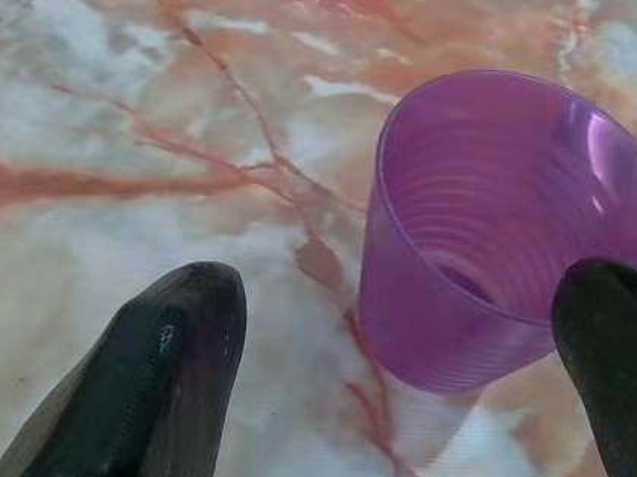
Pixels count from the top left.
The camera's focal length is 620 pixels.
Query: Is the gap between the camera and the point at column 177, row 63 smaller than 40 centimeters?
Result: Yes
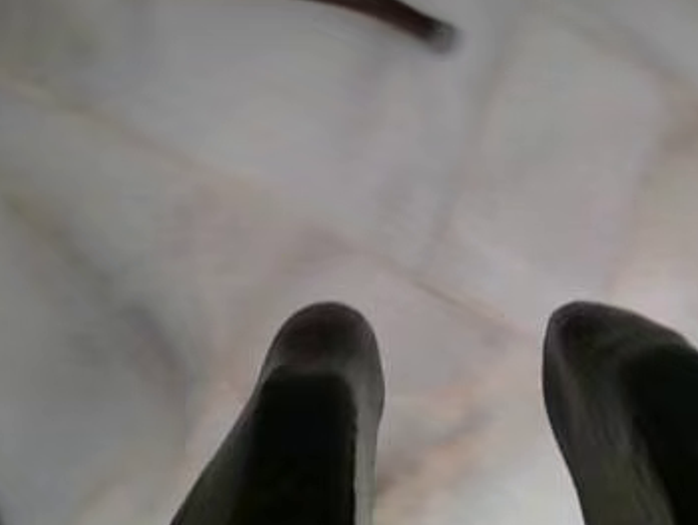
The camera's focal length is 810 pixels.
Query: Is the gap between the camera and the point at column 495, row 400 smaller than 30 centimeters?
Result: No
